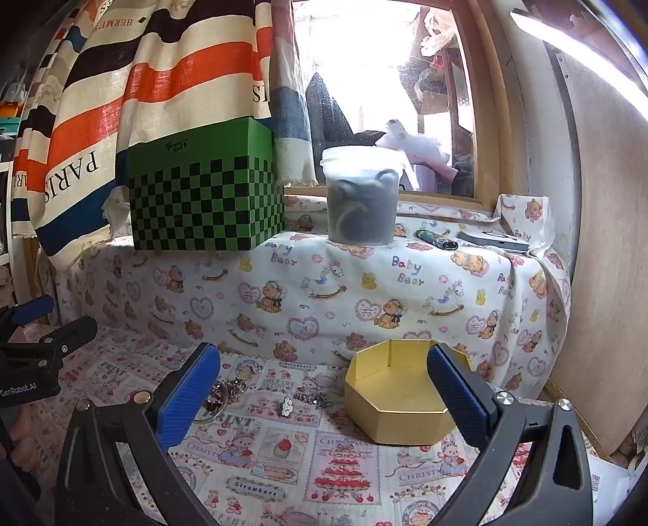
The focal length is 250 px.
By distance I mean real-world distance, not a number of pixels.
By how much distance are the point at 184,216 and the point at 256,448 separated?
23.7 centimetres

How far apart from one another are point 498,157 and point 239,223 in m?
0.441

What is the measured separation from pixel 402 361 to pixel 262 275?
19.0cm

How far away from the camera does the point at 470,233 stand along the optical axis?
0.292 m

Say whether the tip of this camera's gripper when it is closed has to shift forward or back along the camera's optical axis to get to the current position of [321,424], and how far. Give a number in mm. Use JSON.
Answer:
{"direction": "forward", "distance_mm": 69}

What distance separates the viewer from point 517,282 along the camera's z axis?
222mm

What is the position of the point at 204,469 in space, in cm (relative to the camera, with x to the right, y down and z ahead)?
(-9.5, 15.5, 13.2)

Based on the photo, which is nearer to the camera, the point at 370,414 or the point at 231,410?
the point at 370,414

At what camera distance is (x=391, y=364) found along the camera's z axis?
276mm

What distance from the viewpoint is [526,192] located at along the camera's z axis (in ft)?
0.983

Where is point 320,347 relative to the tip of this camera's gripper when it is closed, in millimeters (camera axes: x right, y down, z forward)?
(-6, 53, 156)

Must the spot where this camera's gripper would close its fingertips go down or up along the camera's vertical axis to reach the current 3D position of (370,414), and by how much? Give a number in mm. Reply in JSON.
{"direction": "down", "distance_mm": 76}

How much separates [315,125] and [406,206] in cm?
42.6

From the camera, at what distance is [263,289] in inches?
10.63

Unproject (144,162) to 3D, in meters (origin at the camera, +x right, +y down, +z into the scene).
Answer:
(-0.212, -0.129, 0.214)

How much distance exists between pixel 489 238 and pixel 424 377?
19.0 cm

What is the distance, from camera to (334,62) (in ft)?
1.911

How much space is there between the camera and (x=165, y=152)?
20.9 centimetres

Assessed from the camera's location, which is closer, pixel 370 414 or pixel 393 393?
pixel 370 414

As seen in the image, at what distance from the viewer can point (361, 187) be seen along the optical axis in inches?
9.60

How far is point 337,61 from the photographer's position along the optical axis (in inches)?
22.87

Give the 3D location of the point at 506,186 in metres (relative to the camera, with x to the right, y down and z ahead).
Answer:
(0.315, -0.149, 0.325)

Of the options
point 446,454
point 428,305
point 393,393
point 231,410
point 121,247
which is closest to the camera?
point 446,454

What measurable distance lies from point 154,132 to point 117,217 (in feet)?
0.506

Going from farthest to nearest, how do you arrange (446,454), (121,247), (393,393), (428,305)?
(121,247) → (428,305) → (393,393) → (446,454)

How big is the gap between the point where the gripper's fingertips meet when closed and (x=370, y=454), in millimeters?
123

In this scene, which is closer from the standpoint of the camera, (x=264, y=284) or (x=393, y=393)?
(x=393, y=393)
